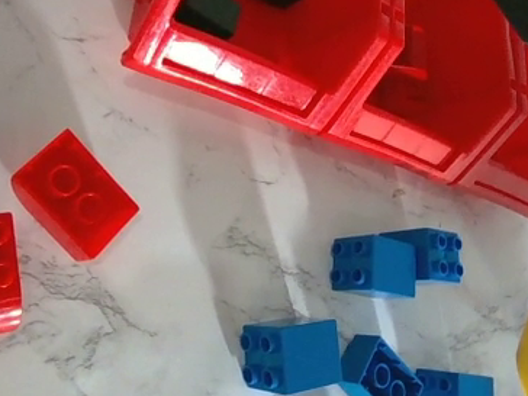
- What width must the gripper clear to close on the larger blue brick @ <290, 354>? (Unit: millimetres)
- Somewhere near 34 mm.
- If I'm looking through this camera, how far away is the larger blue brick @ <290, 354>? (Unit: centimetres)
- Maybe 27.4 cm.
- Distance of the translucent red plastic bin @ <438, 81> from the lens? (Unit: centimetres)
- About 40.2 cm from the camera.
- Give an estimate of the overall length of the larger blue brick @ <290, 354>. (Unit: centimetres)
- It's about 4.8 cm long.
